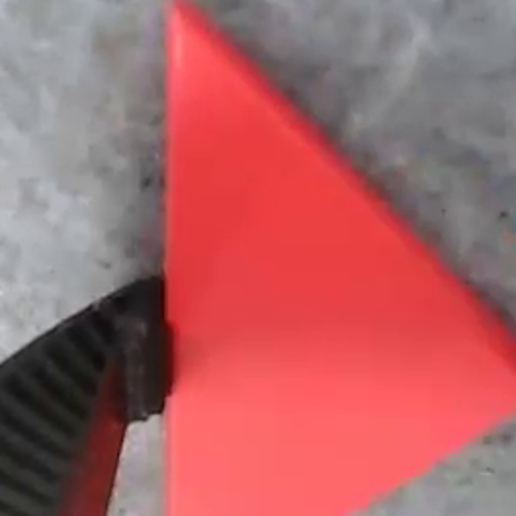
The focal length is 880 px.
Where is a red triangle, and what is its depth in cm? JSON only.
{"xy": [339, 360], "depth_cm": 11.2}
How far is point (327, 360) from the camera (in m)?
0.112
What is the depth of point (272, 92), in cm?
10.1
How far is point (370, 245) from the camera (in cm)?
10.6
